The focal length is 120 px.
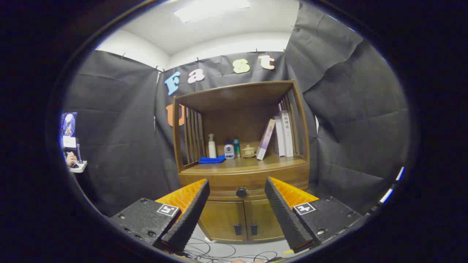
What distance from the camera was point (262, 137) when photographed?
2.261 ft

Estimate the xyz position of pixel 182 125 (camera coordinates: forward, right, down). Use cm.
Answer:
(106.8, -54.5, -8.7)

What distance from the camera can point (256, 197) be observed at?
1.284ft

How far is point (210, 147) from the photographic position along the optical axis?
743mm

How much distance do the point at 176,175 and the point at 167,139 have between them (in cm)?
47.1

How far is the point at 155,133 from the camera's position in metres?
1.138

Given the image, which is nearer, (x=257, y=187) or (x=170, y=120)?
(x=257, y=187)

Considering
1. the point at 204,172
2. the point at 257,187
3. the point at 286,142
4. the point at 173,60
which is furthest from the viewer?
the point at 173,60

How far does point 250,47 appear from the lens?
139.5 centimetres

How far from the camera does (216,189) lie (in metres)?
0.417

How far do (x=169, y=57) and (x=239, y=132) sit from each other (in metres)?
2.465

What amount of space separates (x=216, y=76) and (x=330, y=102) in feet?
4.252

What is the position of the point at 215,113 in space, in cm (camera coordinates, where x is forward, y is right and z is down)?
(80.5, -15.2, -15.2)

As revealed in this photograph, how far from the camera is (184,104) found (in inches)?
22.87

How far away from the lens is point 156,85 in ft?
4.093

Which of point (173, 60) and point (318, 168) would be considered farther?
point (173, 60)

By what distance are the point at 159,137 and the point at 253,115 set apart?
107.4 cm
